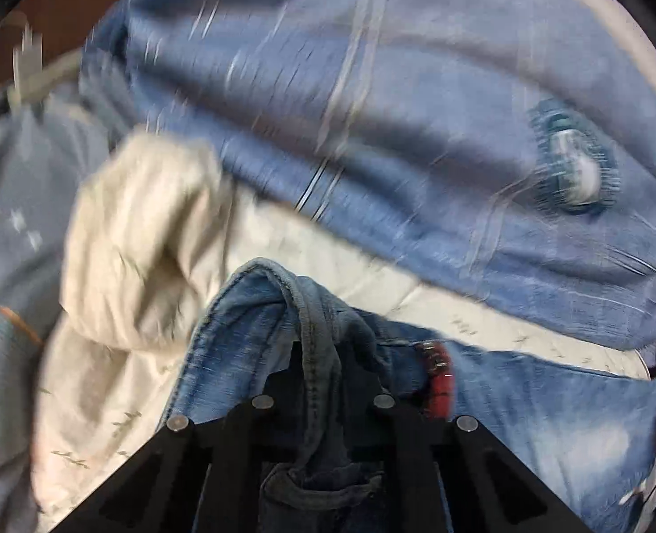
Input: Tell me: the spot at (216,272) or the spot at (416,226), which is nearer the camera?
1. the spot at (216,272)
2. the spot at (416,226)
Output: 1
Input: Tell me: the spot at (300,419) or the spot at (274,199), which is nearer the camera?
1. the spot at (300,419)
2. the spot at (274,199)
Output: 1
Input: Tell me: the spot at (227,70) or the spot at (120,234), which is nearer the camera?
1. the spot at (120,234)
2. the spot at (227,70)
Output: 1
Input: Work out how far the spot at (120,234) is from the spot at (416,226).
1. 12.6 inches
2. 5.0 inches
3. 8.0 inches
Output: 3
